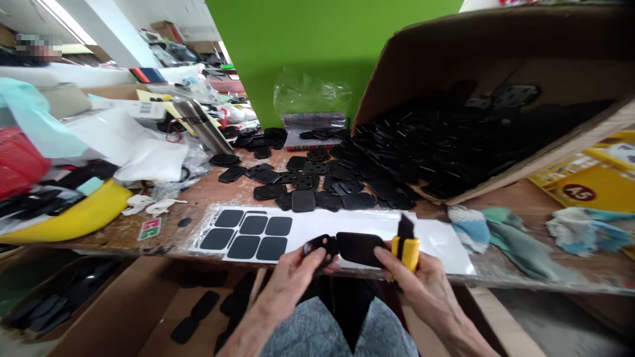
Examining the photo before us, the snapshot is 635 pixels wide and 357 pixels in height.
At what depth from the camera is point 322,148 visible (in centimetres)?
58.6

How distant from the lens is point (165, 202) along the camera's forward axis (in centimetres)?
41.0

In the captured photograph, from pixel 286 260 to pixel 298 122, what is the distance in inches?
23.58

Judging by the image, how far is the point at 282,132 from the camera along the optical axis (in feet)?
2.104

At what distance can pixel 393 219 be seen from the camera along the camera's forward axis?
1.163 ft

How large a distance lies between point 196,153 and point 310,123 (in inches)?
17.11

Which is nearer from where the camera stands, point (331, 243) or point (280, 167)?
point (331, 243)

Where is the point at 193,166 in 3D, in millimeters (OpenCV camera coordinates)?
(-408, -48, 496)

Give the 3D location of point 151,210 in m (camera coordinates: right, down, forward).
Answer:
(-0.426, 0.109, 0.390)

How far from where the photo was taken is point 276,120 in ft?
2.003

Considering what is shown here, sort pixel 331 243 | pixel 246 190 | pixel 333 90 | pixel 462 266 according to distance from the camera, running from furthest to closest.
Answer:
1. pixel 333 90
2. pixel 246 190
3. pixel 462 266
4. pixel 331 243

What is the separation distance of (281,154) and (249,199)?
0.840ft

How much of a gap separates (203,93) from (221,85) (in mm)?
184

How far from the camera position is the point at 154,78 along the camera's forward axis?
0.802m

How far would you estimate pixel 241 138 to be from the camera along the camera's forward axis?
0.640 m

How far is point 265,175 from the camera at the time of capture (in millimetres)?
488

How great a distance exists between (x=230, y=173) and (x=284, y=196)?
22.6 centimetres

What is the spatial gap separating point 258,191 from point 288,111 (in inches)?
15.90

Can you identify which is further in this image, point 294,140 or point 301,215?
point 294,140

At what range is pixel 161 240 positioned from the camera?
1.126 feet

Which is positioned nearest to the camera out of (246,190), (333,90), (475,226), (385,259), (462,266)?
(385,259)

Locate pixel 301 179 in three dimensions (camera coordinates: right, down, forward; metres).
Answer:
(-0.056, 0.009, 0.451)

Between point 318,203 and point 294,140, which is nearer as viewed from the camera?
point 318,203
